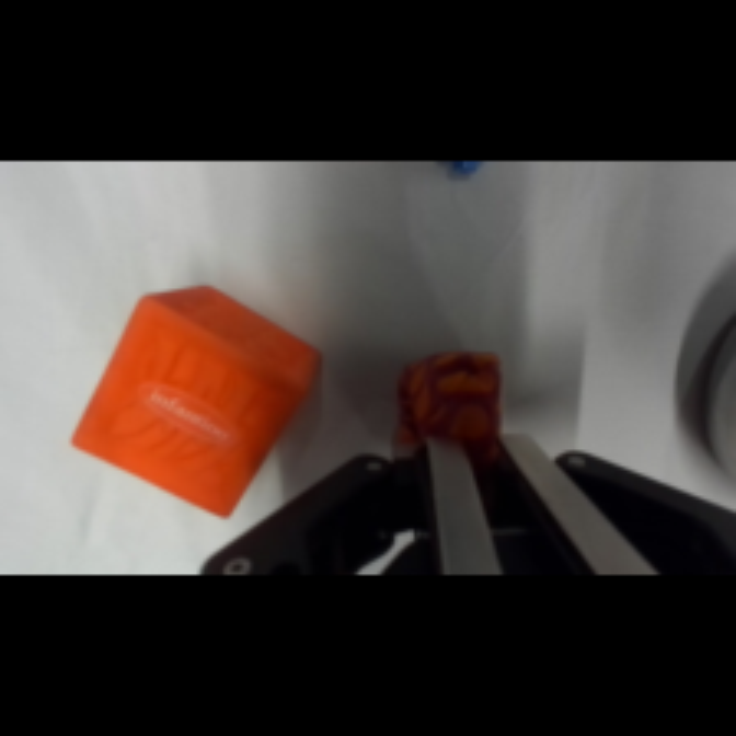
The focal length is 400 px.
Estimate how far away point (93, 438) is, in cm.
12.3
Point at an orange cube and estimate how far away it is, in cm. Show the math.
Pixel: (198, 389)
Edges: (115, 353), (277, 432)
Size in the image = sqrt((277 - 115)**2 + (432 - 353)**2) = 180 px
Physical size ~ 5.3 cm
Depth = focal length * physical size / size in the image = 400 * 5.3 / 180 = 11.8 cm
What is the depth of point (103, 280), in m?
0.161
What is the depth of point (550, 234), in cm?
16.1
